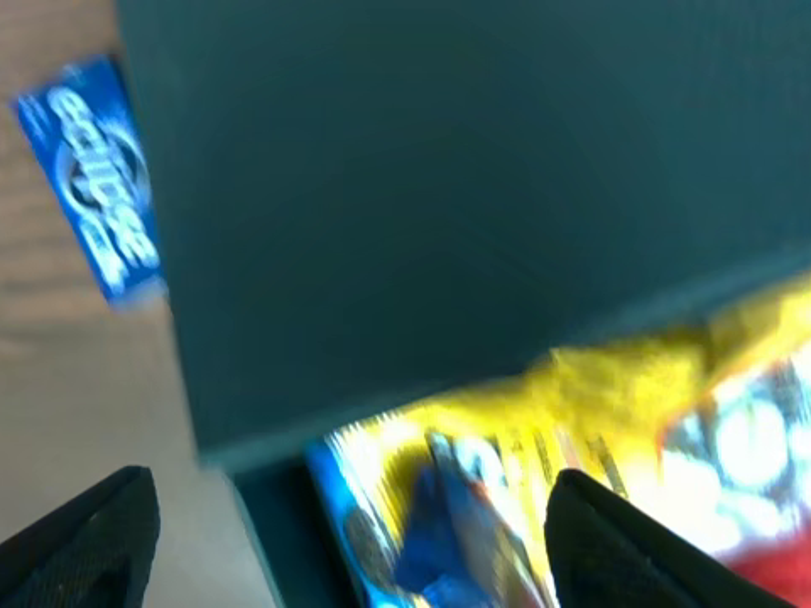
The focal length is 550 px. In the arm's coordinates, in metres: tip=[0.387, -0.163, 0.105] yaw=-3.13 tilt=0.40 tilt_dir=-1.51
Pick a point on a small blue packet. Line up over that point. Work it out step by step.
Small blue packet: pixel (75, 115)
Where the gripper would land: (346, 444)
Offset right in the image ≈ -0.093 m
Offset up in the image ≈ 0.090 m
Image right, in the arm's axes = (cos(yaw), sin(yaw)) = (cos(-3.13), sin(-3.13)) = (-1.000, -0.012)
Image up, in the arm's axes = (-sin(yaw), cos(yaw)) = (0.012, -1.000)
Move = offset right · image right + offset up · image up = -0.093 · (-1.000, -0.012) + 0.090 · (0.012, -1.000) = (0.094, -0.089) m
Goal = tip + move = (0.387, -0.163) + (0.094, -0.089) = (0.481, -0.252) m
Length of the move = √(0.094² + (-0.089)²) = 0.129 m
Lined up before moving (within 0.02 m)? 0.129 ≥ 0.02, so no
